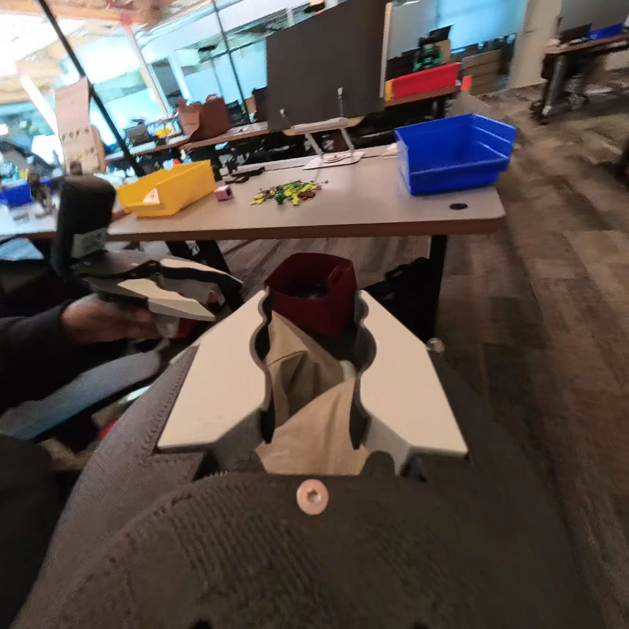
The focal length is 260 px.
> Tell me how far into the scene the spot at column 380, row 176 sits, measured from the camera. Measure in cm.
80 centimetres.
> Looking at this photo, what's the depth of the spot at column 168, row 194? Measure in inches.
35 inches.
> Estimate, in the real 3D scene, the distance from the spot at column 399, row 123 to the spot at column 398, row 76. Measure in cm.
37 centimetres.
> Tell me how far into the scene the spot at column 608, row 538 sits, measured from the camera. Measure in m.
0.65 metres.
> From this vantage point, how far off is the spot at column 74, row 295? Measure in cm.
130 centimetres.
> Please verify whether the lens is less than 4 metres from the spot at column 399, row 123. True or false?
True.
